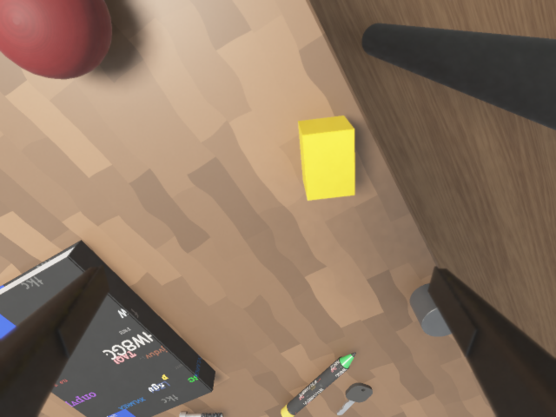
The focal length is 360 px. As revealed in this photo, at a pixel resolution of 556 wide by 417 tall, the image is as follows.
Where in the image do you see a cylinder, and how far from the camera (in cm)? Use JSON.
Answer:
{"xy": [427, 313], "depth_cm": 29.0}

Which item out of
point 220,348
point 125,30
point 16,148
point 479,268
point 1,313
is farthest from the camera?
point 479,268

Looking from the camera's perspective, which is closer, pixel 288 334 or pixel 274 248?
pixel 274 248

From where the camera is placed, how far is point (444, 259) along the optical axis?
1.48 meters

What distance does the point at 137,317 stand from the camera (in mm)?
294

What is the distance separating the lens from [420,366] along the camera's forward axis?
0.36 metres

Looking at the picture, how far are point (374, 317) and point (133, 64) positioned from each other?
280mm

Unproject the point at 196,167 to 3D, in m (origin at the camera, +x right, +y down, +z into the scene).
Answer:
(-0.057, -0.029, 0.253)

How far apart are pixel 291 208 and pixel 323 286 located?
0.08 metres

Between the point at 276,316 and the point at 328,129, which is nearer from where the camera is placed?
the point at 328,129

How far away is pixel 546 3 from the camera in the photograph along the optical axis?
3.419 ft

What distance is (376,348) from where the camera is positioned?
349 millimetres

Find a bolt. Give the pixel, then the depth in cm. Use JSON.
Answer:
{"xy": [200, 414], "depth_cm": 38.0}

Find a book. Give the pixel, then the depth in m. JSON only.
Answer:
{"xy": [114, 346], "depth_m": 0.304}

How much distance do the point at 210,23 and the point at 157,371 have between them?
0.29 meters

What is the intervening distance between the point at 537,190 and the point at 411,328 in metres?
1.32

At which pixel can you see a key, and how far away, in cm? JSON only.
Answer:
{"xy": [355, 395], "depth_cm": 37.7}

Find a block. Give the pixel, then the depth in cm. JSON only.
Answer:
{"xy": [327, 157], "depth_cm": 21.8}

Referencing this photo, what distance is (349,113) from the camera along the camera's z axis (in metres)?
0.24

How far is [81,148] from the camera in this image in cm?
24.4

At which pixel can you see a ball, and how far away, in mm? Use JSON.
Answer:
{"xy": [56, 36], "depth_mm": 164}

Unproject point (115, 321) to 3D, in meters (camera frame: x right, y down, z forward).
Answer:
(-0.132, 0.091, 0.291)

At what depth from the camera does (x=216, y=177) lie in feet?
0.84
